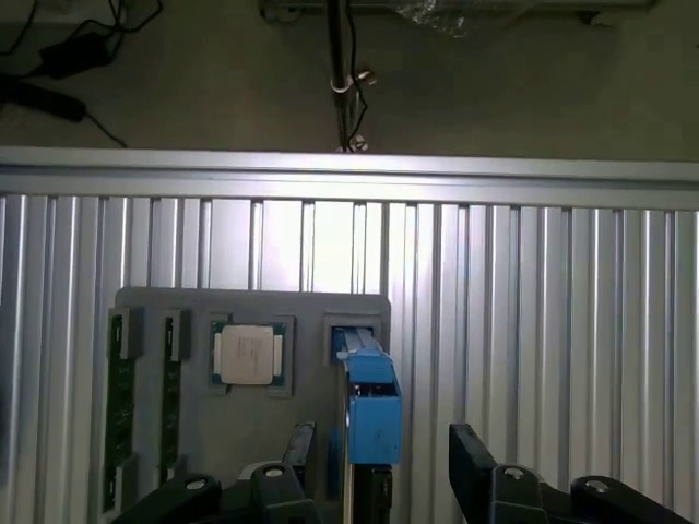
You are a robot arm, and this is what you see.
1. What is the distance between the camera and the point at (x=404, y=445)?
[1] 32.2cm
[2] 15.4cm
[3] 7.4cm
1
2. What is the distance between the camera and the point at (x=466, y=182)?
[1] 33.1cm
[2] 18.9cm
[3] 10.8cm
1
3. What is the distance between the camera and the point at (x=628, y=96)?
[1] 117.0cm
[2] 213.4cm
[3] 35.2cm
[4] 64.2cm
1
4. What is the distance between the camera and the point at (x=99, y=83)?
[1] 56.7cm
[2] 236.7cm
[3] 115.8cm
3
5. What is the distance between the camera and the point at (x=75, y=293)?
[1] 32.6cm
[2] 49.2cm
1
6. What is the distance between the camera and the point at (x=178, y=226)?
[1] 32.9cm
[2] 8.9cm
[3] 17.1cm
1
